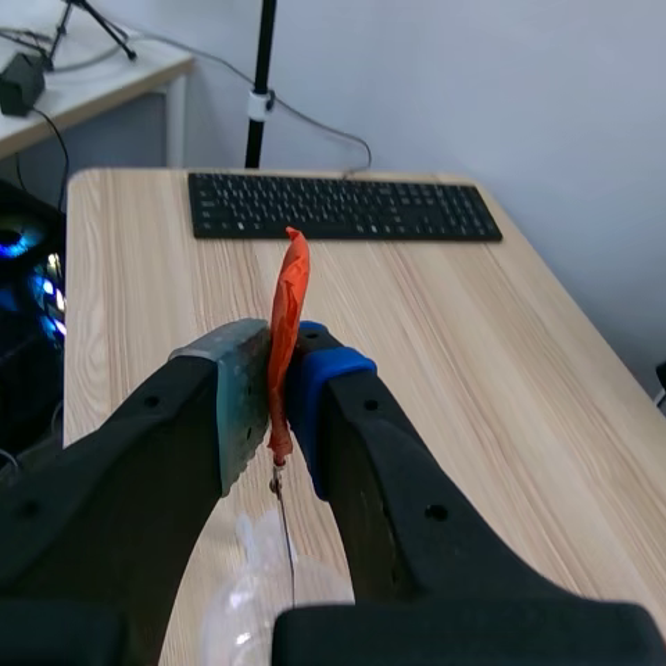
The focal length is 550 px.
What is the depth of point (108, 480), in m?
0.07
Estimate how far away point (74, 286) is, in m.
0.54
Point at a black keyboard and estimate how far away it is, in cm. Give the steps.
Position in the image: (343, 208)
Edge pixels: (190, 205), (487, 209)
Size in the image = √((487 - 190)² + (209 - 205)²) = 297 px
Actual size ≈ 40.5 cm
Depth = focal length × actual size / size in the image = 550 × 40.5 / 297 = 75.0 cm
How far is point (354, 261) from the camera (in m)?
0.65
